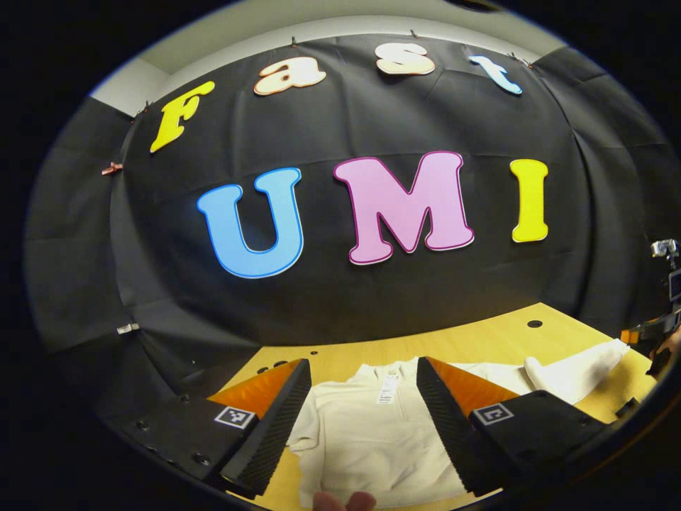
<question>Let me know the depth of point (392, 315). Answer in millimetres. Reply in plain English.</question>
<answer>The depth of point (392, 315) is 644 millimeters.</answer>
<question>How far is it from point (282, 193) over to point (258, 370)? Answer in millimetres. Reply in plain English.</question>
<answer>Straight-line distance, point (282, 193) to point (258, 370): 596 millimeters.</answer>
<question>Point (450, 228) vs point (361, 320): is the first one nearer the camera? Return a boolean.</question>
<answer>true</answer>
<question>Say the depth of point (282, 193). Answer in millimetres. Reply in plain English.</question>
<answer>Point (282, 193) has a depth from the camera of 572 millimeters.</answer>
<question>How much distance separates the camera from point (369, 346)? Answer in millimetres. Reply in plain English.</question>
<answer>The distance from the camera to point (369, 346) is 648 millimeters.</answer>
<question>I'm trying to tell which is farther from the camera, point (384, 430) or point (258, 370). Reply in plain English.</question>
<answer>In terms of distance to the camera, between point (384, 430) and point (258, 370) the larger belongs to point (258, 370).</answer>
